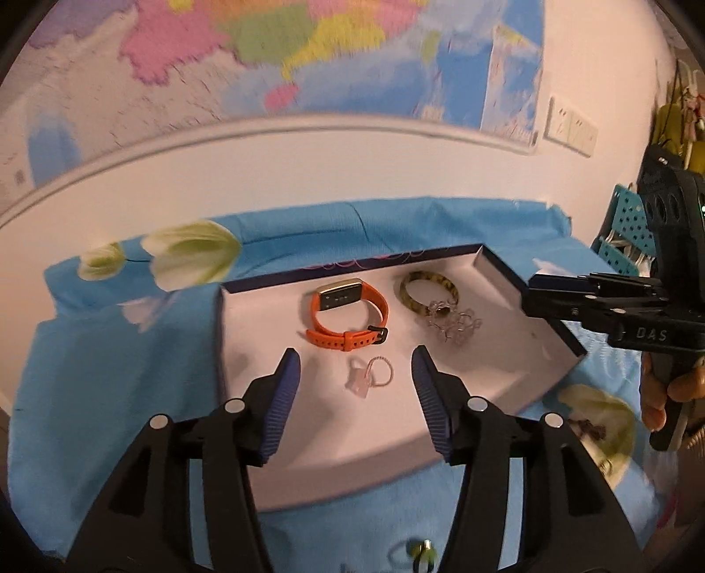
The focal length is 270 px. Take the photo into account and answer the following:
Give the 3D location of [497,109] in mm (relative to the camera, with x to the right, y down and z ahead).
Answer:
(214, -260, 302)

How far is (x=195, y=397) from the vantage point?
162mm

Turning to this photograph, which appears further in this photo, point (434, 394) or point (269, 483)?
point (269, 483)

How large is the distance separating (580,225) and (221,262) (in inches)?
34.72

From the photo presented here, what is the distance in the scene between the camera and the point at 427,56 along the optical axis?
23.0 centimetres

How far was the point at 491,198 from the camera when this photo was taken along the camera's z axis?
1.329 ft

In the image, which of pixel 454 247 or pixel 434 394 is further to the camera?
pixel 454 247

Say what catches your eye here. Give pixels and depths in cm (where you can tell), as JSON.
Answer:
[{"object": "shallow white box", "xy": [246, 335], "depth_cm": 21.3}, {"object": "orange watch", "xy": [347, 318], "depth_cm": 23.6}, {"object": "green-and-black bangle", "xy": [430, 291]}, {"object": "teal perforated basket", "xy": [626, 220]}, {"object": "clear beaded bracelet", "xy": [454, 327]}]

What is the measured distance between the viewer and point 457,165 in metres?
0.348

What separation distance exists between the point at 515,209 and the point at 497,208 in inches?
2.03

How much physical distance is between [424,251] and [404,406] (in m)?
0.163

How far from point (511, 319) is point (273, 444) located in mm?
261

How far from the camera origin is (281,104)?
0.230 metres

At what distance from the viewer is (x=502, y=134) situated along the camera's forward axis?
33.2cm

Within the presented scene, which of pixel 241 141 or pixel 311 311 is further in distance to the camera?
pixel 241 141

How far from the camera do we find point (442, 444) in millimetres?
71

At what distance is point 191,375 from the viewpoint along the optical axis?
174 millimetres

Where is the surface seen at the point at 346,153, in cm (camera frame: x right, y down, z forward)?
(-1.0, -15.2, 29.2)
